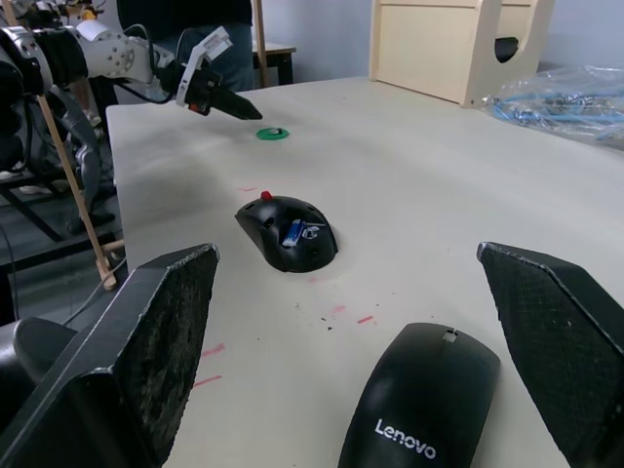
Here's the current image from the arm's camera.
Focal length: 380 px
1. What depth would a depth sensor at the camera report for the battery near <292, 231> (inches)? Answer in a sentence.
The battery near <292, 231> is at a depth of 12 in.
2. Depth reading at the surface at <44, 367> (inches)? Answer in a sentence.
The z-distance from the camera to the surface at <44, 367> is 14 in.
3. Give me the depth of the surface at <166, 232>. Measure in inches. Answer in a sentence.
The camera is separated from the surface at <166, 232> by 14 in.
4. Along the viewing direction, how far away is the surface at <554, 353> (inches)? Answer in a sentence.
The surface at <554, 353> has a depth from the camera of 3 in.
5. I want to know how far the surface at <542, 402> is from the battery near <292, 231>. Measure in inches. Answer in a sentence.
The actual distance between the surface at <542, 402> and the battery near <292, 231> is close to 9 in.
